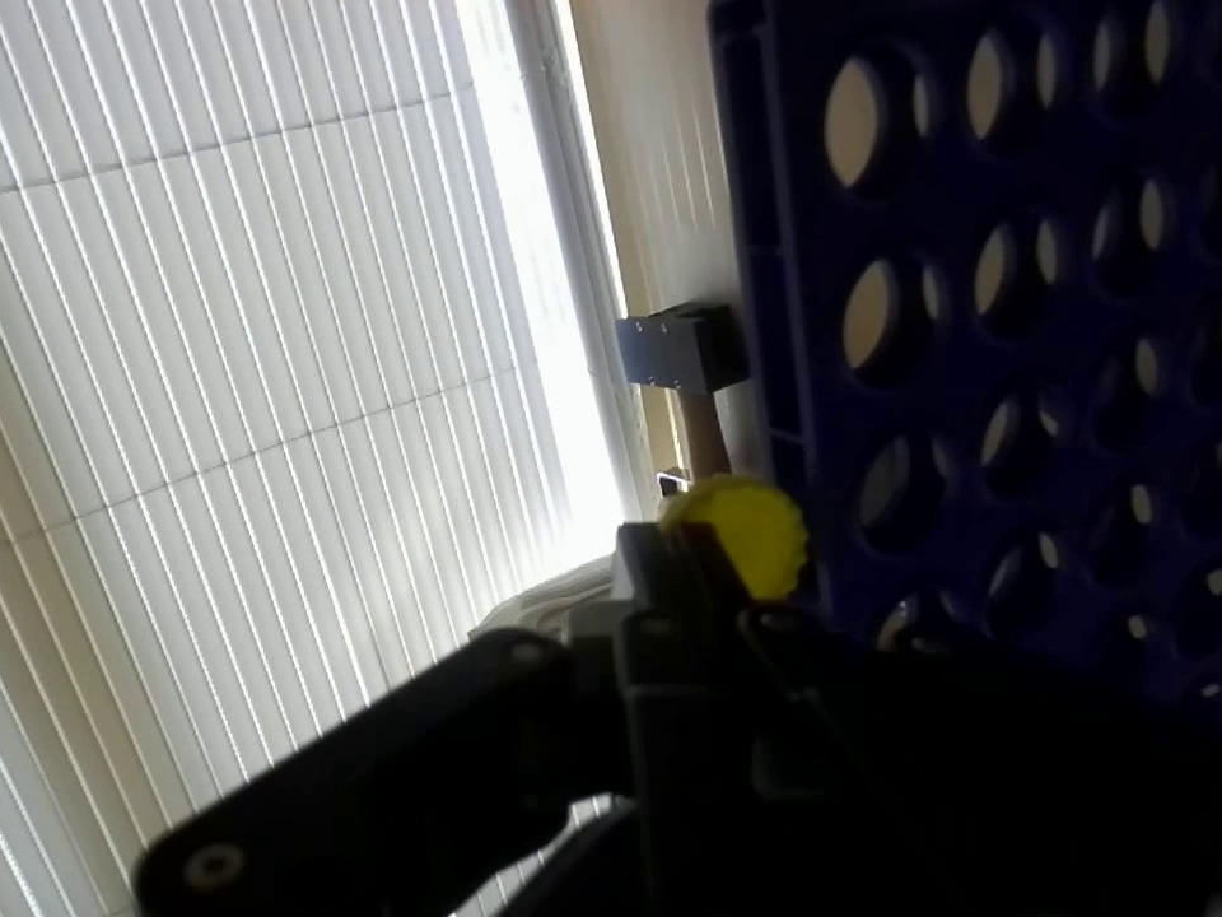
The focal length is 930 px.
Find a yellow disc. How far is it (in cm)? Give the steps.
Location: (749, 511)
Edges: (692, 486), (800, 570)
Size in pixels = √((800 - 692)² + (570 - 486)²) = 137 px
True size ≈ 2.6 cm
Distance from the camera = focal length · true size / size in pixels = 930 · 2.6 / 137 = 17.6 cm
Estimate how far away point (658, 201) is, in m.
0.619
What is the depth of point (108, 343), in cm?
61.4
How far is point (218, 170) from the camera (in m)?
0.616
